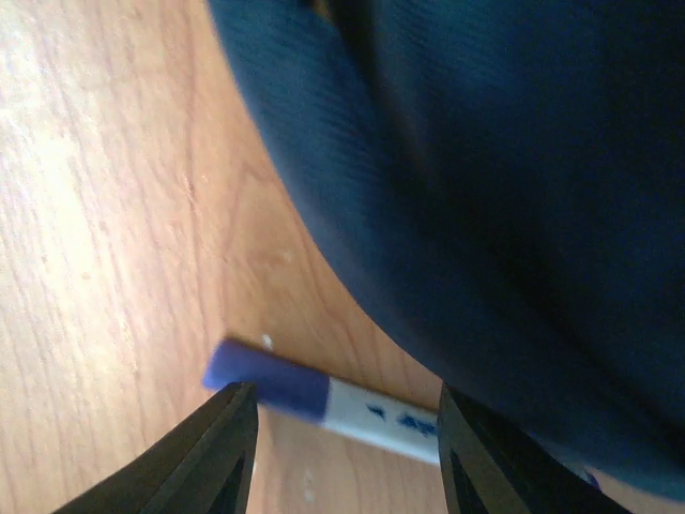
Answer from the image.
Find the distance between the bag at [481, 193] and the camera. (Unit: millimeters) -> Approximately 98 millimeters.
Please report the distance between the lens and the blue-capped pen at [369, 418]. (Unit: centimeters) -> Approximately 11.0 centimeters.
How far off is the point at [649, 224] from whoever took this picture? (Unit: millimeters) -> Approximately 101 millimeters.
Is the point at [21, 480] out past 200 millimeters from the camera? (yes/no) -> No.
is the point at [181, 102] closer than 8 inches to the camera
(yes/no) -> Yes.
